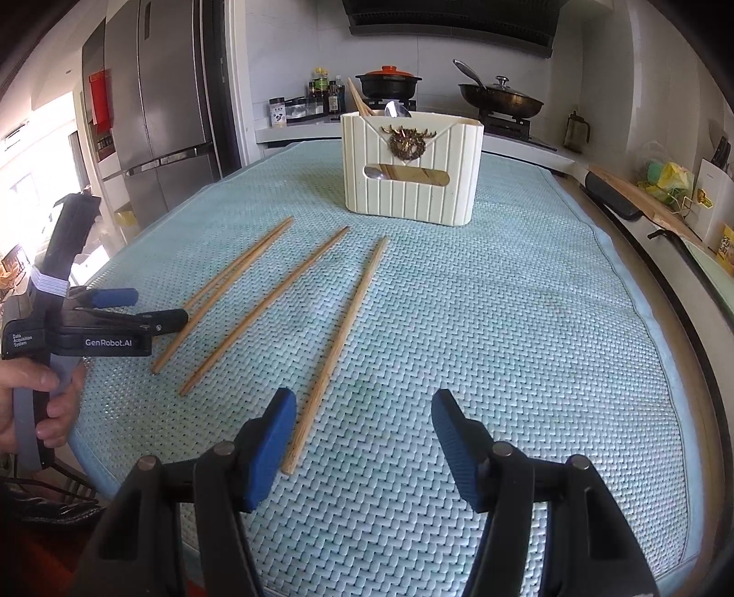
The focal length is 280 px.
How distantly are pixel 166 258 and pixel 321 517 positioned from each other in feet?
1.133

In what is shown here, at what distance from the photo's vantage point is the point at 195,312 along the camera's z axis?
21.9 centimetres

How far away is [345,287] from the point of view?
229mm

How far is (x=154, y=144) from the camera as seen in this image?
0.828 metres

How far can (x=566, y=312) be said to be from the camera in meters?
0.204

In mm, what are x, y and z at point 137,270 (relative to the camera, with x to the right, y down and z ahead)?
(-300, -63, 283)

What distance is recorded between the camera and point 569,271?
255mm

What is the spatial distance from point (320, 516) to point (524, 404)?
136 millimetres

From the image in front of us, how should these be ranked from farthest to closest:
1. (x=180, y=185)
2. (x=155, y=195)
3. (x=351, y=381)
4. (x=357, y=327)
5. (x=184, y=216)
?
(x=155, y=195) → (x=180, y=185) → (x=184, y=216) → (x=357, y=327) → (x=351, y=381)

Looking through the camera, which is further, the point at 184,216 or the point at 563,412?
the point at 184,216

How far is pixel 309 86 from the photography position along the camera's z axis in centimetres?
94.1

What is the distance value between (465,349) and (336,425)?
0.101 m

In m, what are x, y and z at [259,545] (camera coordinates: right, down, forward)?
(-0.051, 0.112, 0.098)

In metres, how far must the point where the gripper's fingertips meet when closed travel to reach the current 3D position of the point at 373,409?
0.032

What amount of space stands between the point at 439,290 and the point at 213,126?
101.5cm

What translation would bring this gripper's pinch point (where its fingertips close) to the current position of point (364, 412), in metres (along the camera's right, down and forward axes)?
(0.000, 0.018, 0.026)

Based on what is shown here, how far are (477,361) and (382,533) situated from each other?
124 millimetres

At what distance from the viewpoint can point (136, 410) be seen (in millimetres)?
146

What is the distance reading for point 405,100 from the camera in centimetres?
82.4

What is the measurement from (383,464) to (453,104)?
4.615 ft

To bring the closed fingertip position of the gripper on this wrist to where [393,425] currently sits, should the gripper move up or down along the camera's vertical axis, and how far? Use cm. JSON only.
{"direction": "down", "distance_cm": 2.3}

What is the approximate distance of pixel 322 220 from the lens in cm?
33.3

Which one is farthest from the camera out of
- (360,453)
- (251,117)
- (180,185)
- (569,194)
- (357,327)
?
(180,185)

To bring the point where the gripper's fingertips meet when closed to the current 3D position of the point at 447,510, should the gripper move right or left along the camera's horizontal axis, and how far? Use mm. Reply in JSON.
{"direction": "right", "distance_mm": 41}

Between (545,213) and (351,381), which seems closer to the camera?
(351,381)

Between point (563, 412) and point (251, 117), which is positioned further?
point (251, 117)

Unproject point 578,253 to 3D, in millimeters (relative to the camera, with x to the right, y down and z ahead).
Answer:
(283, -84, 284)
